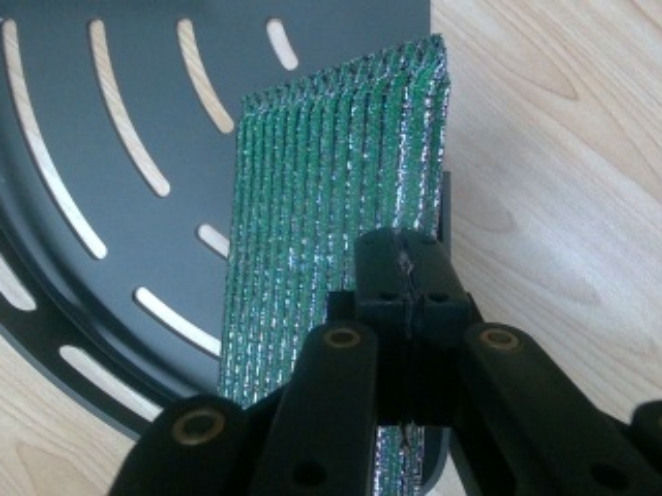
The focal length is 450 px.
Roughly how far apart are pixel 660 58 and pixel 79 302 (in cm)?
28.2

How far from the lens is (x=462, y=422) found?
7.4cm

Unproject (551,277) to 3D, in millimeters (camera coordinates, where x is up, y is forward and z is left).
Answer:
(-13, 195, -98)

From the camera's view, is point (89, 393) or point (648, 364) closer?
point (89, 393)

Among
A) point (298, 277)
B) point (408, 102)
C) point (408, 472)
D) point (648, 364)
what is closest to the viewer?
point (408, 472)

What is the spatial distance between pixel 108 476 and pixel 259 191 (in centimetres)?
14.8

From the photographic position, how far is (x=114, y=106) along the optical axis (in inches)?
8.12

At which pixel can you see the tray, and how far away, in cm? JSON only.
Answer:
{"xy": [96, 125], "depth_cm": 20.7}

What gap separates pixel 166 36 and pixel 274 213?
4.20 inches

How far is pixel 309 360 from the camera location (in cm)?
6.8

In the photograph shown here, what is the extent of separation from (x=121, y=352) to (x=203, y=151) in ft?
0.318

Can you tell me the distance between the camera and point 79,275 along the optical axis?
206 millimetres

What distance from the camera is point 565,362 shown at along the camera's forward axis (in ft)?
0.638

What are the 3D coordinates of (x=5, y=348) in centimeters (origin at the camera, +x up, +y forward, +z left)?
(-4.6, 20.9, 14.8)

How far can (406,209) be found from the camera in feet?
0.384

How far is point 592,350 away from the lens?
0.636 ft

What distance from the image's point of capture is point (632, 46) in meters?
0.194

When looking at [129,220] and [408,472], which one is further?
[129,220]
